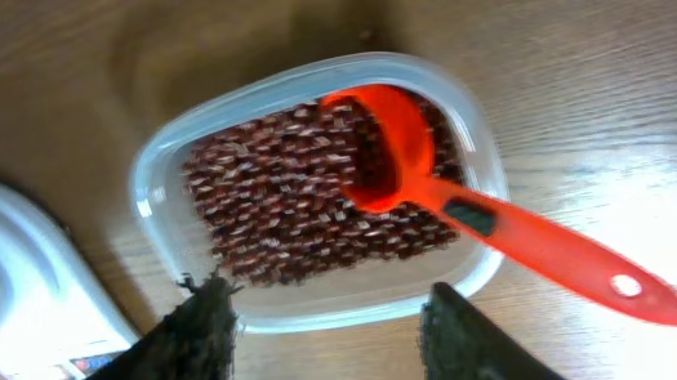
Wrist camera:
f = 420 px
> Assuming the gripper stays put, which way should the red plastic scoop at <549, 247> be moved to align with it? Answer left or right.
left
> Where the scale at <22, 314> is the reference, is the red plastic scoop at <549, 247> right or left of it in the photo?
right
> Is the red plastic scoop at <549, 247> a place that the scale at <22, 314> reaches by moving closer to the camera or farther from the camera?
closer
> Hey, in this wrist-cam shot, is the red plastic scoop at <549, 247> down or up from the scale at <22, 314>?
up
